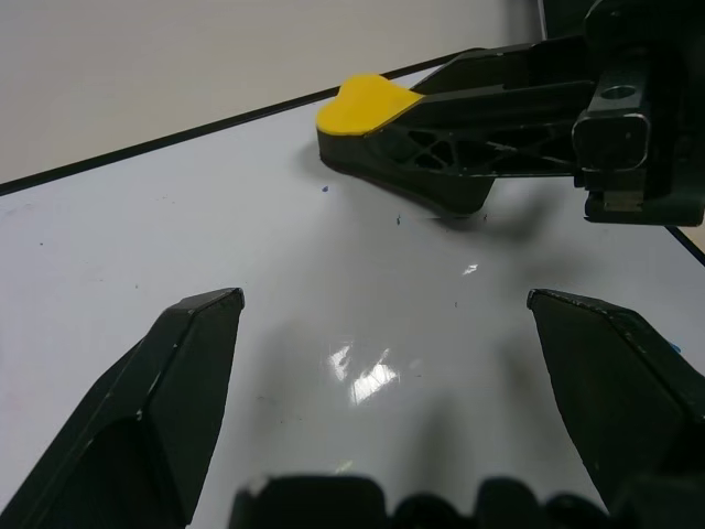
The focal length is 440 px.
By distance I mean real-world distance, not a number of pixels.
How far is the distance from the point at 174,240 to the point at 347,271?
0.06 m

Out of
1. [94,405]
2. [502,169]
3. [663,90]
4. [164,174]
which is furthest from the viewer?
[164,174]

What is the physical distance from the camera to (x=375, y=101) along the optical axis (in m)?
0.16

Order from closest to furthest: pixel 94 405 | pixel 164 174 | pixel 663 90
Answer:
pixel 94 405
pixel 663 90
pixel 164 174

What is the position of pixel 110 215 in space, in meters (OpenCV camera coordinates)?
(-0.081, -0.017, 0.145)

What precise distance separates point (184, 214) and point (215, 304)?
7.6 centimetres

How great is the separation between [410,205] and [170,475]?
0.424 ft

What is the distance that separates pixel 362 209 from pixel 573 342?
96 millimetres

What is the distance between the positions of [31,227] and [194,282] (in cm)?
5.6

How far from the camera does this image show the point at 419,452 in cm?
12.6

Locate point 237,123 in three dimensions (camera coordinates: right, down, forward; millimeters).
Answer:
(-51, -63, 194)

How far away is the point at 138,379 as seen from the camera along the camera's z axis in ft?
0.21

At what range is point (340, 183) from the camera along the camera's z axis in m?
0.17

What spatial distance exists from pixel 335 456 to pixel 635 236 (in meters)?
0.15

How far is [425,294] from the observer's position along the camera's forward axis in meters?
0.15

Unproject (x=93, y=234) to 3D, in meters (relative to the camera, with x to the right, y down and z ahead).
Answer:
(-0.084, -0.010, 0.141)

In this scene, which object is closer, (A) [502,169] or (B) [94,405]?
(B) [94,405]

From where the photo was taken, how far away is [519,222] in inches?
6.88

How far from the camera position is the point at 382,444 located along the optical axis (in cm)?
12.6

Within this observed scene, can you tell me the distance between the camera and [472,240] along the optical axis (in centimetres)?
16.7

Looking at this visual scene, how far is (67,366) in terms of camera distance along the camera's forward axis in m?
0.12

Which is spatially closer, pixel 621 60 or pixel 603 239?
pixel 621 60

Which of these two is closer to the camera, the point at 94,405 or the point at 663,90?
the point at 94,405
